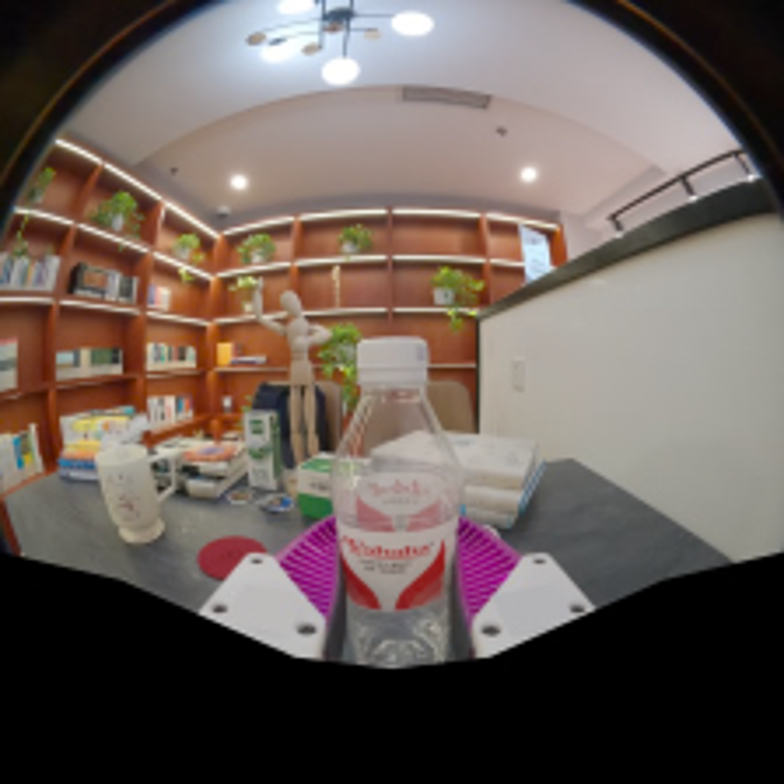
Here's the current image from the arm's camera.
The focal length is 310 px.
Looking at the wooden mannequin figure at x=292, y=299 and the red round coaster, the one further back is the wooden mannequin figure.
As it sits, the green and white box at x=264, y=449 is 13.5 cm tall.
